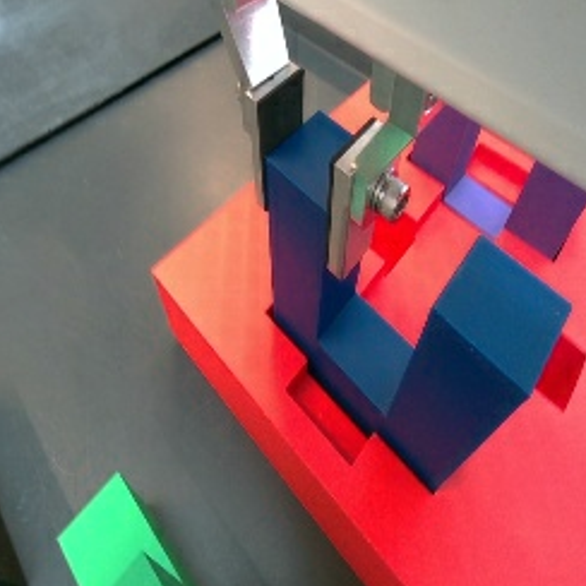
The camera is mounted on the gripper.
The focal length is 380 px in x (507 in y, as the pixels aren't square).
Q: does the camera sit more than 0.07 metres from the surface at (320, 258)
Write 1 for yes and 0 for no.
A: 1
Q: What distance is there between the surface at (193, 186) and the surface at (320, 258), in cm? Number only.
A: 21.6
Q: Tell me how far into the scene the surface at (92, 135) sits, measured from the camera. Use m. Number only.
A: 0.358
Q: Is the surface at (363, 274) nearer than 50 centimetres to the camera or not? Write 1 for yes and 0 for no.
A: 1
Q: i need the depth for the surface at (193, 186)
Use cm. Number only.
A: 32.7
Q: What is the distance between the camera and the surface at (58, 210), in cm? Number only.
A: 31.2
